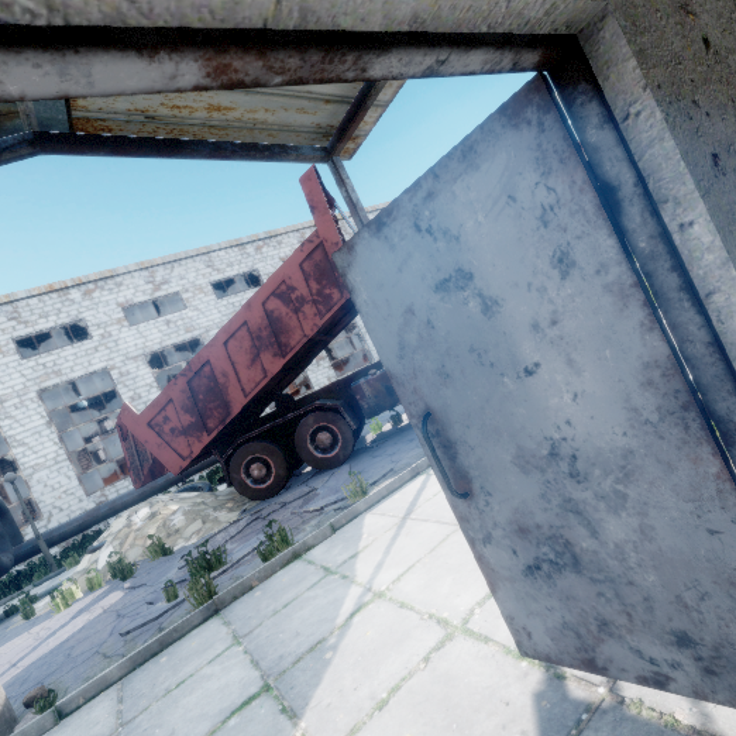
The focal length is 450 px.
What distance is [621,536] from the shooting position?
5.34 ft

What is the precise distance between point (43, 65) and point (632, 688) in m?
2.68

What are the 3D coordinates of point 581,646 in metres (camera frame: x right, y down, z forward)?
(0.91, 1.19, 1.93)

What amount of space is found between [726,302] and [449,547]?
318 centimetres

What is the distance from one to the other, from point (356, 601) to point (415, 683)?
1.27 meters

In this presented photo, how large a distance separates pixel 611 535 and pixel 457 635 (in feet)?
5.00

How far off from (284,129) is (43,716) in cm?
527

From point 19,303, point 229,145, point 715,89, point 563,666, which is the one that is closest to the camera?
point 715,89

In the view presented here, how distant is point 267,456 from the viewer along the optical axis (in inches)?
379

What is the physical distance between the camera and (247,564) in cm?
607

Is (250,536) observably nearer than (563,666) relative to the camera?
No

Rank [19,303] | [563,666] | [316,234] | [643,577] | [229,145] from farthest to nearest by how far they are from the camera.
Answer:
[19,303], [316,234], [229,145], [563,666], [643,577]

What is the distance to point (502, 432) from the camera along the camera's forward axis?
6.03ft

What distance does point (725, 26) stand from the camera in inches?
61.5

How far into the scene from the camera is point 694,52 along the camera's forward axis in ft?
4.50

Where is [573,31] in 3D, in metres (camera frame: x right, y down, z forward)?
(0.57, -0.94, 1.24)

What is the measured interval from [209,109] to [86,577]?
9546 millimetres

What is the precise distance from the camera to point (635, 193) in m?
1.27

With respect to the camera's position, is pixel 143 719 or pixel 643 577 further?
pixel 143 719

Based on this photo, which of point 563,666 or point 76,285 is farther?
point 76,285

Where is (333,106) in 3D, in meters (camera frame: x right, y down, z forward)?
(-0.19, -1.41, 2.42)

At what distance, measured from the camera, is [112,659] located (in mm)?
5049

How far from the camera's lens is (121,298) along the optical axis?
22359 mm
